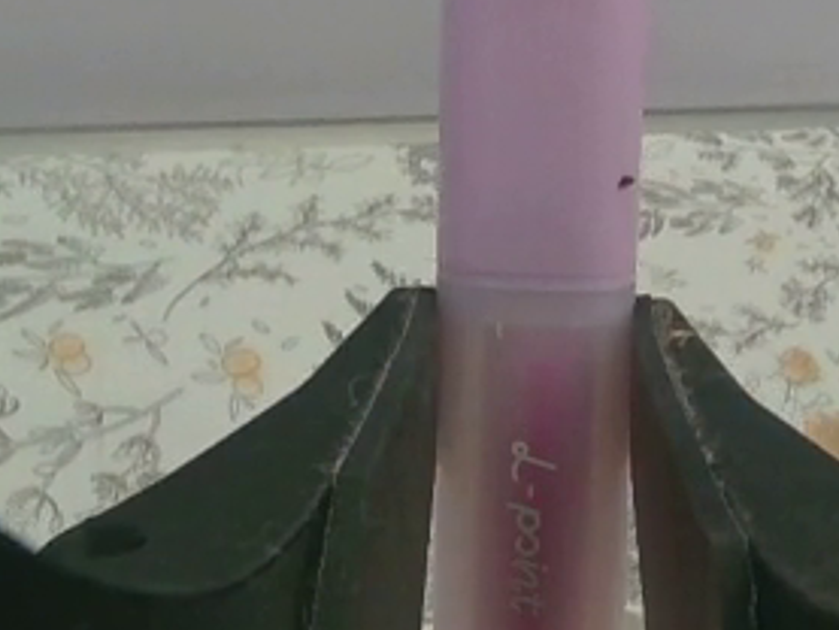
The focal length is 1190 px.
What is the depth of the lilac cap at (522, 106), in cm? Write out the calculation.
Physical size: about 2.4 cm
Edges: (440, 104), (643, 110)
Apparent size = sqrt((643 - 440)^2 + (110 - 104)^2) = 203 px
Depth = focal length * physical size / apparent size = 1190 * 2.4 / 203 = 14.1 cm
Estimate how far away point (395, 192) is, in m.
0.496
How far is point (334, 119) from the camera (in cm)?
54.3
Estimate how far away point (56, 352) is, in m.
0.395
